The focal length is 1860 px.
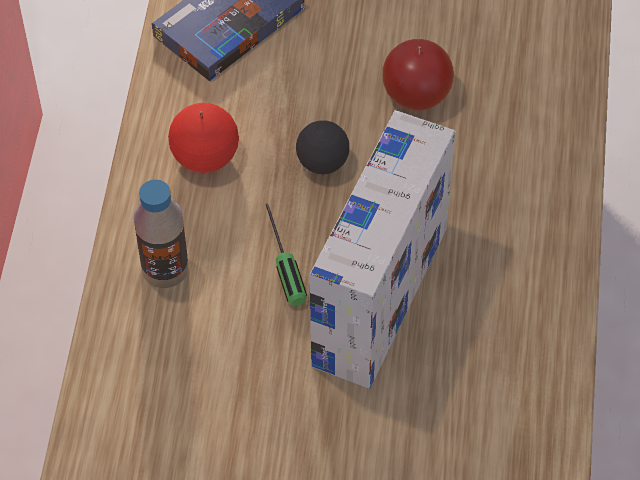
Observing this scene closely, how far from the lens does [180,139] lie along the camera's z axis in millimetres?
1928

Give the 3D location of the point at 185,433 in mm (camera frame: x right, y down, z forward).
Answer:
(-130, 188, 1800)

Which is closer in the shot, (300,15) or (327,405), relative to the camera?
(327,405)

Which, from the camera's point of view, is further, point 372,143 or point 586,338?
point 372,143

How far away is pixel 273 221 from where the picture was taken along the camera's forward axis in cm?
192.4

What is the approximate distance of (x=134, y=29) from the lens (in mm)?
3180

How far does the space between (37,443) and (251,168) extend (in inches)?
36.11

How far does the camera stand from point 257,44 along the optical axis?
6.791ft

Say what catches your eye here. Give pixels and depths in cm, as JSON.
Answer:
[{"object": "box", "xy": [380, 249], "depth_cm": 171.2}, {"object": "ball", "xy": [322, 147], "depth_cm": 192.7}]

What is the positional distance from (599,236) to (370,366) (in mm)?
304

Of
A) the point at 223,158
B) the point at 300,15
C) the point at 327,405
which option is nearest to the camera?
the point at 327,405

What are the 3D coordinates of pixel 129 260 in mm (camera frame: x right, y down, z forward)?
(-196, 21, 1912)

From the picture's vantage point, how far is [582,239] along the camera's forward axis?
75.71 inches

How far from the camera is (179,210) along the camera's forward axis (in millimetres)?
1825

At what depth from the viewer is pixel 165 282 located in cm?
188.5

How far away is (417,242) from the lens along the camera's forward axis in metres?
1.800

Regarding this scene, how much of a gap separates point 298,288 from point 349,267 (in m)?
0.174

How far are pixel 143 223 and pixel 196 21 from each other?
337 mm
